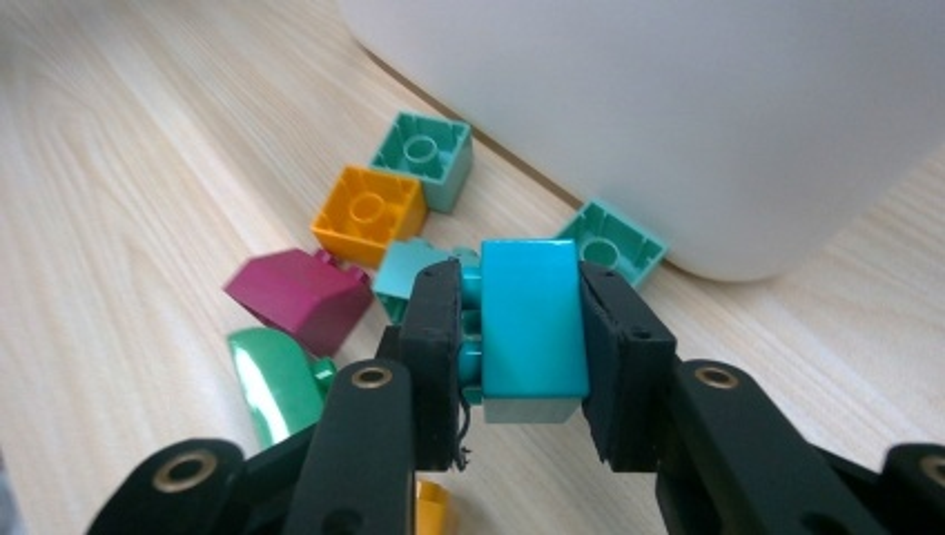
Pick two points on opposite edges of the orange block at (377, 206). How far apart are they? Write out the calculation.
Real span ≈ 3.7 cm
Edges: (348, 260), (395, 174)
Span in the image = √((395 − 348)² + (260 − 174)²) = 98 px
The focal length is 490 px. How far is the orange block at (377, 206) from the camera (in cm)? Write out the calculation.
Distance from the camera = focal length × real span ÷ span in the image = 490 × 3.7 ÷ 98 = 18.5 cm
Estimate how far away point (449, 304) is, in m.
0.084
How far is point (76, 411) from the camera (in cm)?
17.2
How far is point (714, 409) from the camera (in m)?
0.063
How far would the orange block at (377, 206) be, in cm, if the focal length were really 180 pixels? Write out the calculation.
Distance from the camera = focal length × real span ÷ span in the image = 180 × 3.7 ÷ 98 = 6.8 cm
